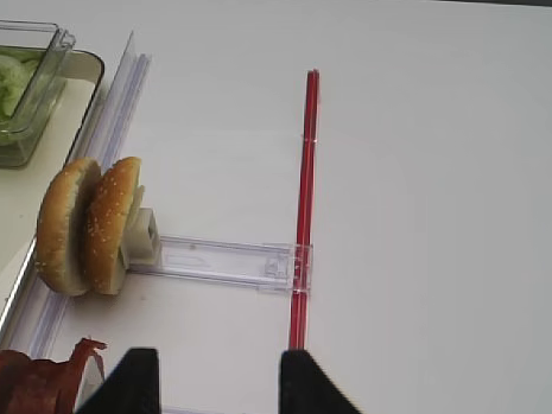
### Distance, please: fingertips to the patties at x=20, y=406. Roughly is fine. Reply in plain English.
About 21 cm from the patties at x=20, y=406.

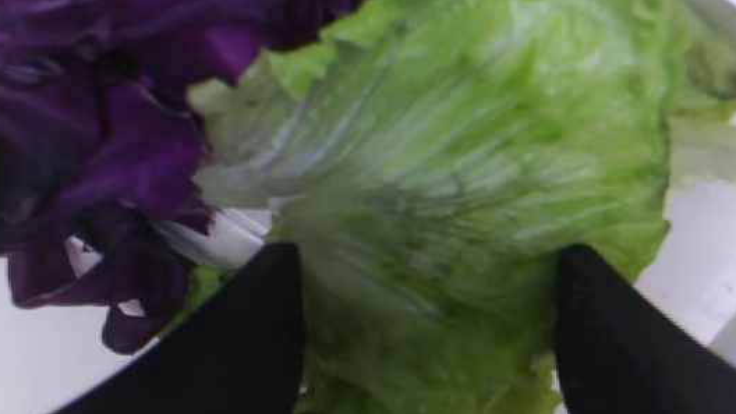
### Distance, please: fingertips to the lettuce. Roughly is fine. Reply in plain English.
About 3 cm from the lettuce.

